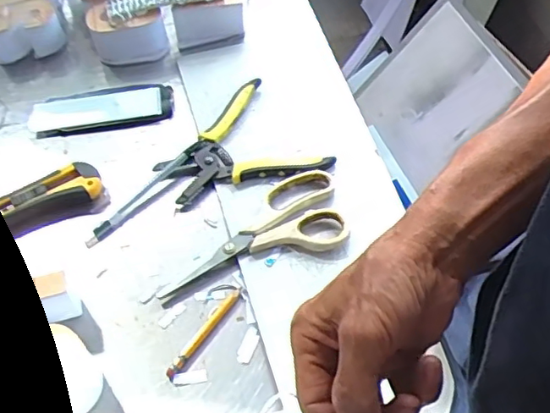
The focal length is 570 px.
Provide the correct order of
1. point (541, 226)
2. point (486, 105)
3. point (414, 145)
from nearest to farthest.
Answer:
point (541, 226) → point (486, 105) → point (414, 145)

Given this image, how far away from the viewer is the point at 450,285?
317 mm

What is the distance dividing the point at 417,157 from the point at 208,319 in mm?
1069

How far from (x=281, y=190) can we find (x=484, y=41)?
3.366 ft

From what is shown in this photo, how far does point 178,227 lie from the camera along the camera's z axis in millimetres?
525

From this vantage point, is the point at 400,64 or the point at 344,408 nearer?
the point at 344,408

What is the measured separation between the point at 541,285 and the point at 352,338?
94 millimetres

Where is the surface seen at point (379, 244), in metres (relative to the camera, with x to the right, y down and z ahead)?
(0.058, 0.021, 0.313)

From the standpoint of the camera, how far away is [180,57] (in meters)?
0.675

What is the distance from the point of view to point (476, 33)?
53.91 inches

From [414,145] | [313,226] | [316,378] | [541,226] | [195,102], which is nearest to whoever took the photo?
[541,226]

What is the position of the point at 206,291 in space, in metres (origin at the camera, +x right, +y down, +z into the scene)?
(-0.058, 0.073, 0.484)

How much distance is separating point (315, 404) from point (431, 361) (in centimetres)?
6.8

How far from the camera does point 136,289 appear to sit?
486mm

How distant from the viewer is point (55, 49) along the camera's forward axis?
68.5cm

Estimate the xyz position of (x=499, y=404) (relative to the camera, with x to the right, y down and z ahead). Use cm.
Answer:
(11.2, 9.9, 28.4)

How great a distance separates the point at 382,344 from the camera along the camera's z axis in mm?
288

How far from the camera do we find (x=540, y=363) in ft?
0.841

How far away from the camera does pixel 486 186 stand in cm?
32.3

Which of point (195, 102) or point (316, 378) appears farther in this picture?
point (195, 102)

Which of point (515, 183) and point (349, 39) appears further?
point (349, 39)

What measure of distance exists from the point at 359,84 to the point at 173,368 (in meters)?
1.387

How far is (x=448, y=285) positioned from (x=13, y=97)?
1.727 feet
